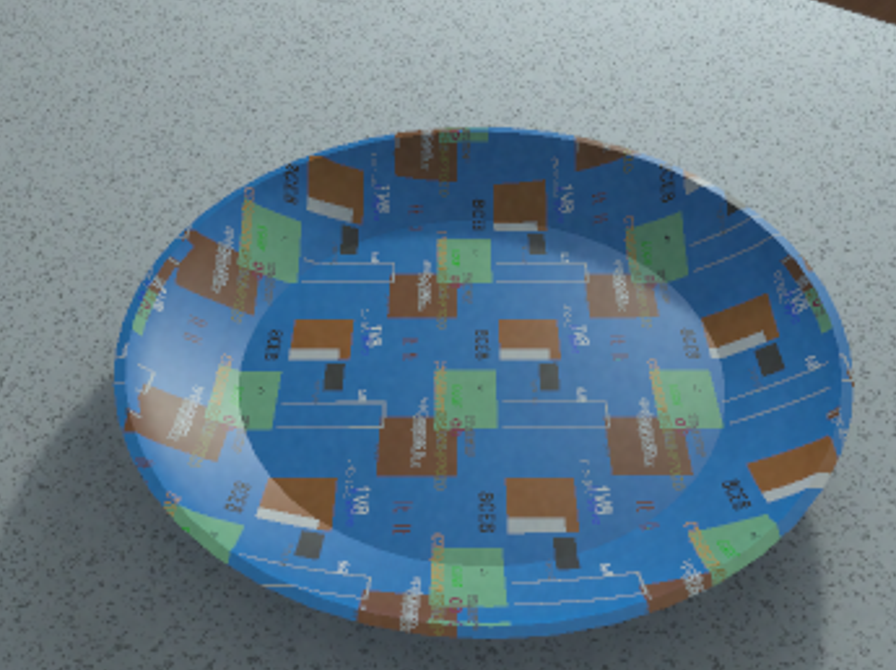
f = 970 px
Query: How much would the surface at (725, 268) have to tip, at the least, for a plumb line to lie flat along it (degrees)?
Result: roughly 58°
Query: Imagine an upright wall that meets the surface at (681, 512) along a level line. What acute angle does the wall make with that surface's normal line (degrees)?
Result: roughly 28°
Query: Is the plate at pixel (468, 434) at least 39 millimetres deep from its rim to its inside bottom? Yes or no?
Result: no
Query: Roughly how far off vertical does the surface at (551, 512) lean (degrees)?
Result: roughly 90°
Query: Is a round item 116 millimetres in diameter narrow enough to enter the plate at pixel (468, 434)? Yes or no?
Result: yes
